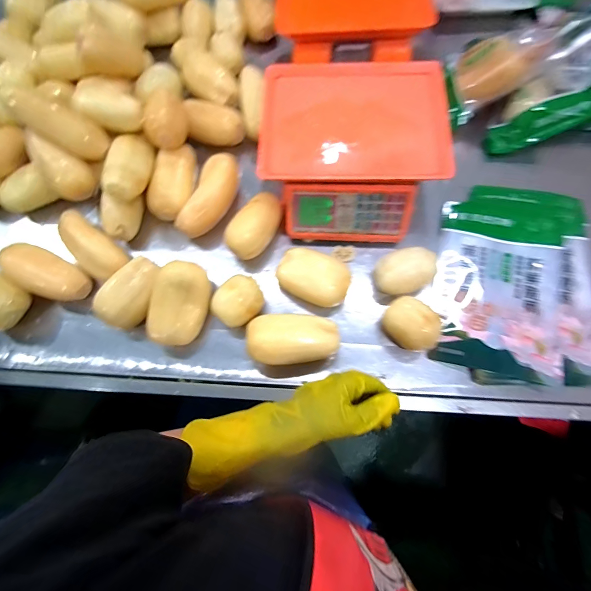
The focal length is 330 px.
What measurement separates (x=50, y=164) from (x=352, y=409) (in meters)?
0.629

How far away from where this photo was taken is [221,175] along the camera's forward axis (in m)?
0.568

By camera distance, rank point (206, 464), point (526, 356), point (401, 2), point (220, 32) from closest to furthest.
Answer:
point (206, 464) < point (526, 356) < point (401, 2) < point (220, 32)

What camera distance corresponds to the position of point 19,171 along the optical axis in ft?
1.948

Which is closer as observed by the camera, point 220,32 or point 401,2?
point 401,2

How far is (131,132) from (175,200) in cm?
16.1

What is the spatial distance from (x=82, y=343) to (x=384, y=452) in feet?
3.395

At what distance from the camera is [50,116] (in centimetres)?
54.1

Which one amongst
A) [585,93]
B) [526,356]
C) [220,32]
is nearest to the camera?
[526,356]

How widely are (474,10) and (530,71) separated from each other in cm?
25.2

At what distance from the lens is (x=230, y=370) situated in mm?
536

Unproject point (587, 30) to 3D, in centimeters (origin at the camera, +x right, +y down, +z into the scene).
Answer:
(45.1, -41.0, 50.3)

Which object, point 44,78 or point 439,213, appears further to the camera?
point 44,78

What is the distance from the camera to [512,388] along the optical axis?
0.497 meters

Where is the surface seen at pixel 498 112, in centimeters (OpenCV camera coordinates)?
(38.2, -34.3, 61.1)

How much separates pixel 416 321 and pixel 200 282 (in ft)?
1.124

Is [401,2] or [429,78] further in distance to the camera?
[401,2]

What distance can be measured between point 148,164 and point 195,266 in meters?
0.210

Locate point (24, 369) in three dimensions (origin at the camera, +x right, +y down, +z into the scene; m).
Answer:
(-0.461, 0.125, 0.554)

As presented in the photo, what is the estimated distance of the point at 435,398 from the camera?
0.506 m

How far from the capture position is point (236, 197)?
61.9cm

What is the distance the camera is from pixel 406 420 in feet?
3.871

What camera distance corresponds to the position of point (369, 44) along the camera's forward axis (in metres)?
0.606
